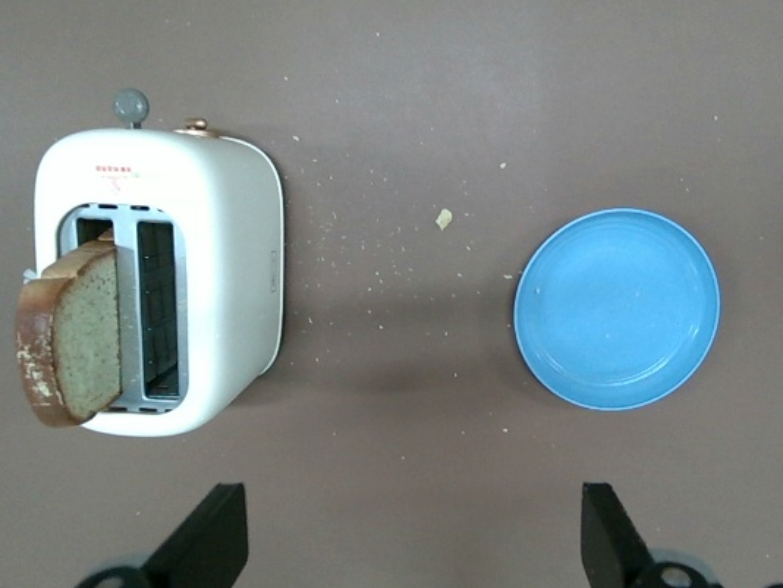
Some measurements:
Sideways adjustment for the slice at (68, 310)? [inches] left 8.7
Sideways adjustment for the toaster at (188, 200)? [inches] left 6.6
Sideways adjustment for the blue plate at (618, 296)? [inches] right 6.8
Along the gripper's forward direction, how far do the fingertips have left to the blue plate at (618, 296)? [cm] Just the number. 39.8
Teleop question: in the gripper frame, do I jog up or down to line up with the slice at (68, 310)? up
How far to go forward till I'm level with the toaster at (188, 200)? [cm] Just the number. 22.8
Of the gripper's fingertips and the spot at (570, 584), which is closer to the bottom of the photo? The spot at (570, 584).
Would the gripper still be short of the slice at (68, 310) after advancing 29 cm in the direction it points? No.
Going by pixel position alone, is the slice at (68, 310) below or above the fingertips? Above.
